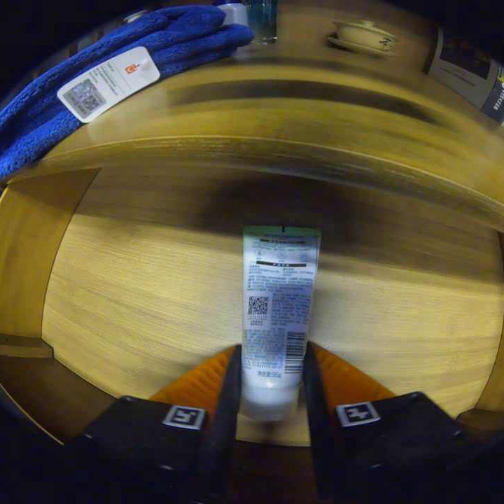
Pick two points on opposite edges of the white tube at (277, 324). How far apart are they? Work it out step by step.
Physical size ≈ 3.6 cm
Endpoints: (243, 323), (308, 325)
Apparent size = √((308 - 243)² + (325 - 323)²) = 65 px
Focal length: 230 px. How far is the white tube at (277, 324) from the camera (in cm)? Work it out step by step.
Depth = focal length · physical size / apparent size = 230 · 3.6 / 65 = 12.7 cm
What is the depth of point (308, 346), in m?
0.137
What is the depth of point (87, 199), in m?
0.183
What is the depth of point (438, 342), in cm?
14.9
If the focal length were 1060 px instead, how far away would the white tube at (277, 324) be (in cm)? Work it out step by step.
Depth = focal length · physical size / apparent size = 1060 · 3.6 / 65 = 58.7 cm
